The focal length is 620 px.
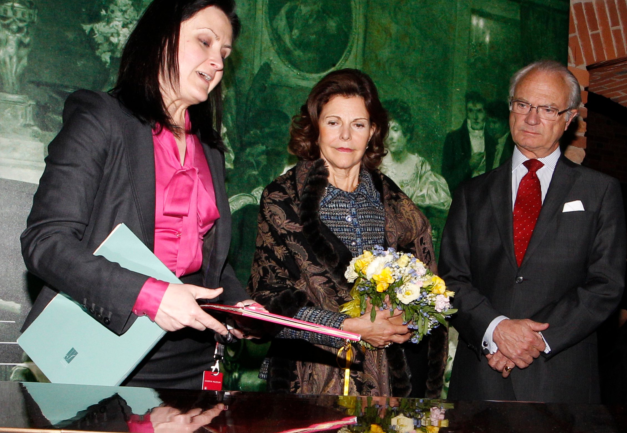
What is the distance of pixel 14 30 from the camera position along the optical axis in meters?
3.43

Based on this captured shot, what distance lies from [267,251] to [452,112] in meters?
2.77

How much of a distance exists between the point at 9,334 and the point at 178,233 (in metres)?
1.94

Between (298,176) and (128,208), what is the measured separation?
4.00 ft

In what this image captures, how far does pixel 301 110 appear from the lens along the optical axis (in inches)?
128

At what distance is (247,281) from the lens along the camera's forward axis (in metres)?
4.30

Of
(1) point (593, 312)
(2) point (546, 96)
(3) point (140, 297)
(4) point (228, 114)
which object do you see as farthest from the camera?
(4) point (228, 114)

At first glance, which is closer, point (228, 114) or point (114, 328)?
point (114, 328)

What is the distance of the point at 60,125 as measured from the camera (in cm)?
361

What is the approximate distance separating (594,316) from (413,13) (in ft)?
9.77

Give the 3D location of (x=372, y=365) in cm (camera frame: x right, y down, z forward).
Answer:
(26, 66, 275)

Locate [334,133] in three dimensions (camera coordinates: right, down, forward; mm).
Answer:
(102, -408, 3040)

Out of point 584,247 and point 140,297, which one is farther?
point 584,247

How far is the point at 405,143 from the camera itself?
482 centimetres

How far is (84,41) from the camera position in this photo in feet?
11.9

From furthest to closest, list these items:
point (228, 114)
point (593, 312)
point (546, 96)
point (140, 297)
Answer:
point (228, 114) > point (546, 96) > point (593, 312) > point (140, 297)

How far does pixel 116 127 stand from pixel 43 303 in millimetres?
562

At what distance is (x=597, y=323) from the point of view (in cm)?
274

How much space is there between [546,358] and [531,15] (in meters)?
3.59

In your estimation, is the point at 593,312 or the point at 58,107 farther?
the point at 58,107

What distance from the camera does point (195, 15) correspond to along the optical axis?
6.93ft

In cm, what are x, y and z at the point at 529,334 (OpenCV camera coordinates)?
(94, 51, 269)

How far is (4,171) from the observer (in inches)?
135
